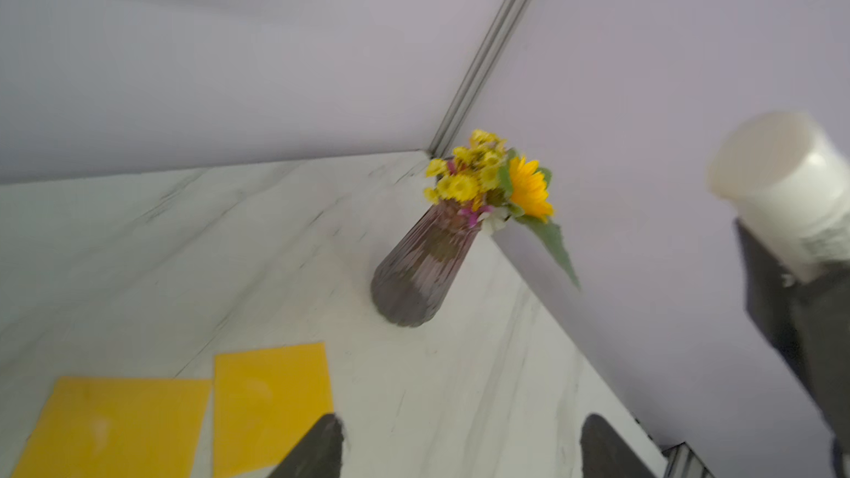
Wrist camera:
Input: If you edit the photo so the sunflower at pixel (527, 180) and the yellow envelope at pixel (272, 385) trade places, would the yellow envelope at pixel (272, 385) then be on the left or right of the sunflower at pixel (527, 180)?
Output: Right
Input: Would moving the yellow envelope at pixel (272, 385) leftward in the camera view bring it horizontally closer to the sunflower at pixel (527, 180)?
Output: No
